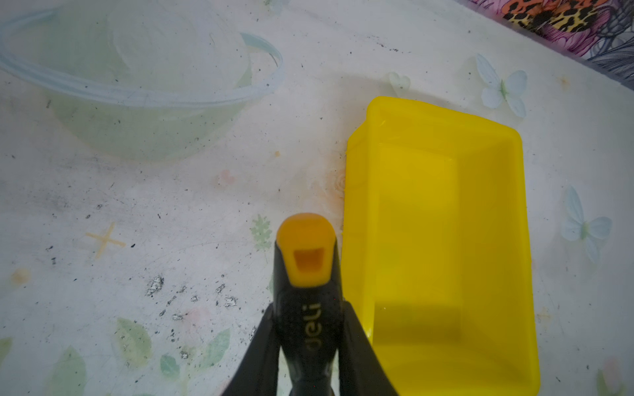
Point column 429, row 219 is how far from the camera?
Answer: Approx. 27.9 centimeters.
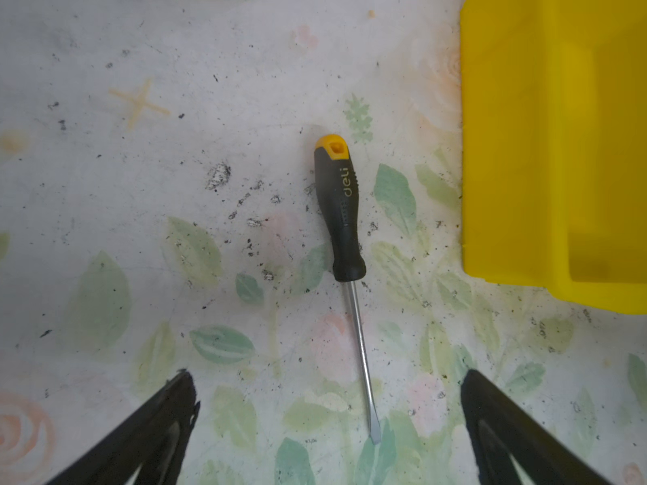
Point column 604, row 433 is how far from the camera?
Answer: Approx. 23.2 centimeters.
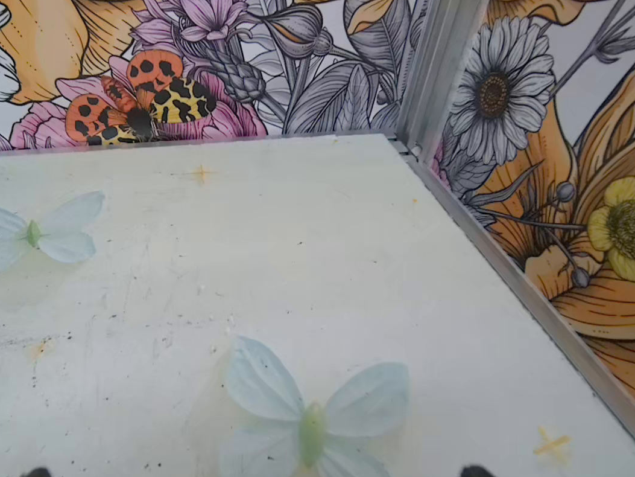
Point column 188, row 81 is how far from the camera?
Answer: Approx. 40.2 centimeters.
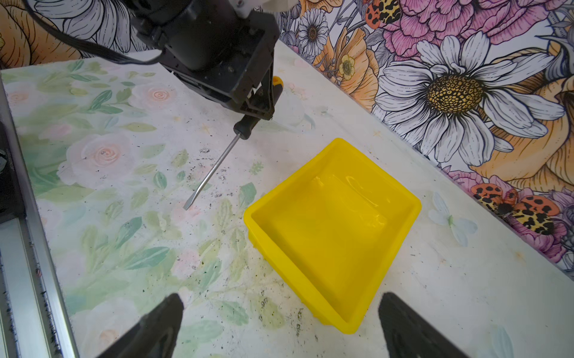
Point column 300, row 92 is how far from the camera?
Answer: Approx. 56.7 centimeters.
